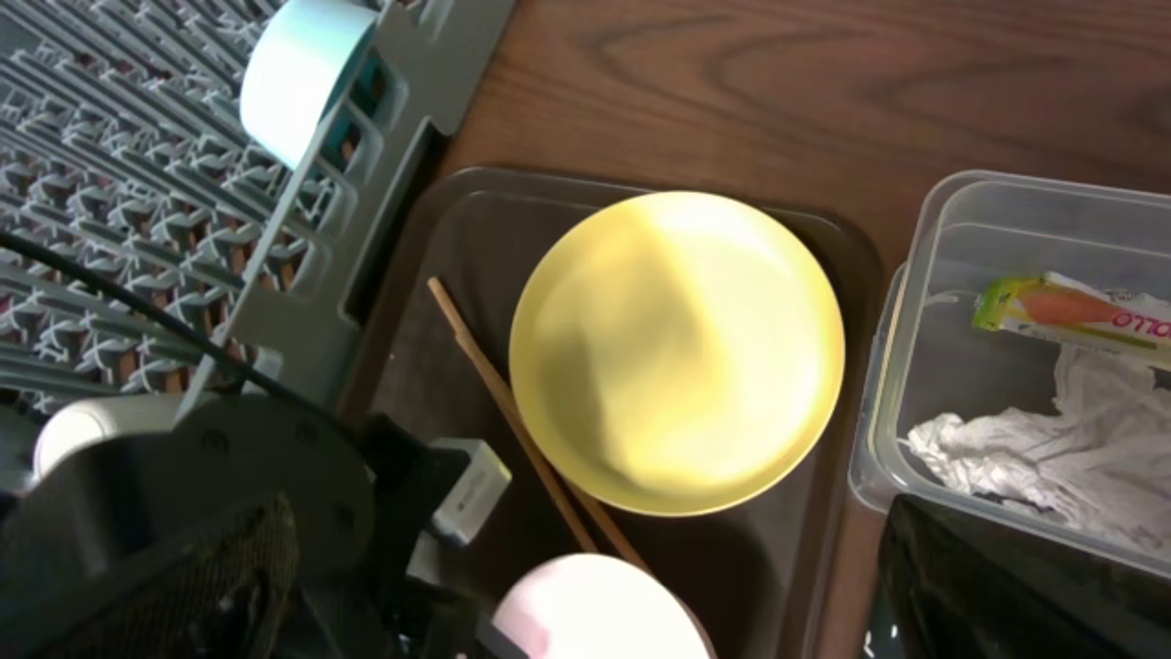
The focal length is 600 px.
For a 30 centimetres opening, is the plate at (677, 348) narrow enough? Reply YES or NO.
=> YES.
What's the camera depth reading for the chopsticks at (522, 440)?
=> ~35.5 centimetres.
What's the camera depth reading for the green-yellow wrapper at (1080, 317)?
=> ~27.5 centimetres.
